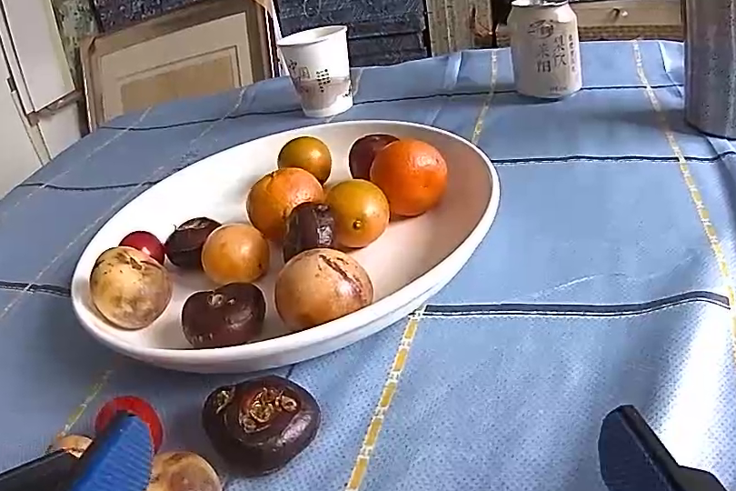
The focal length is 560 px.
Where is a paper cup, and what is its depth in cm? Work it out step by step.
Location: (316, 56)
Opposite edges: (290, 75), (349, 70)
Size in pixels = sqrt((349 - 290)^2 + (75 - 70)^2) = 59 px
Actual size: about 6.0 cm
Distance from the camera = focal length * actual size / size in pixels = 560 * 6.0 / 59 = 56.9 cm
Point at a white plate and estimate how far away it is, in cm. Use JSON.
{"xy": [220, 188], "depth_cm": 40.8}
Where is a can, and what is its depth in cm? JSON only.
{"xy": [543, 24], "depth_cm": 44.4}
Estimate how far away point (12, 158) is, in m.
1.327
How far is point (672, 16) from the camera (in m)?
1.118
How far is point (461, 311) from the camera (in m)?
0.269
